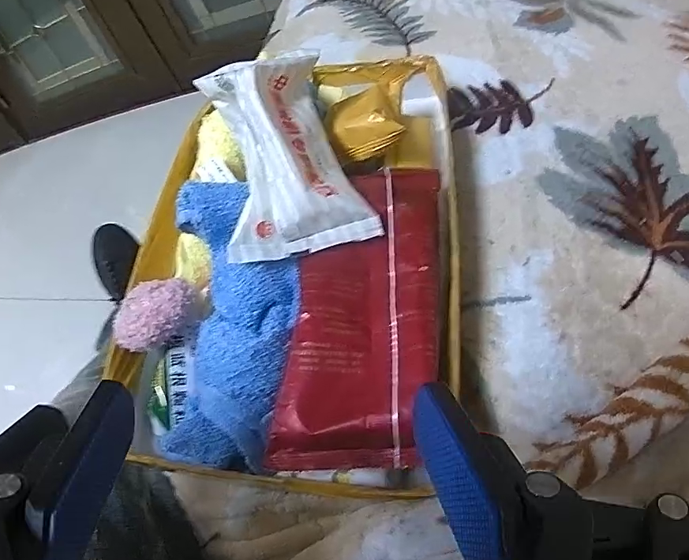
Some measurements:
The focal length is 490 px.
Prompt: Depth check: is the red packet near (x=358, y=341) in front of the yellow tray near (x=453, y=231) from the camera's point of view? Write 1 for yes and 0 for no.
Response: 1

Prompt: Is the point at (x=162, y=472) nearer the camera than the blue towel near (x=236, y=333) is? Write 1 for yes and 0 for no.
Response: 0

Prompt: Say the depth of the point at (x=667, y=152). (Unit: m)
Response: Roughly 0.274 m.

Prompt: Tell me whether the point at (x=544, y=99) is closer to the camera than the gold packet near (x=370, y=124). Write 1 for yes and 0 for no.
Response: 0

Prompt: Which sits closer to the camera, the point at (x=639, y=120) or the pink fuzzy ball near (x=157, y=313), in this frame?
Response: The pink fuzzy ball near (x=157, y=313).

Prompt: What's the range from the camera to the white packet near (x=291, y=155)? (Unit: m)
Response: Roughly 0.223 m.

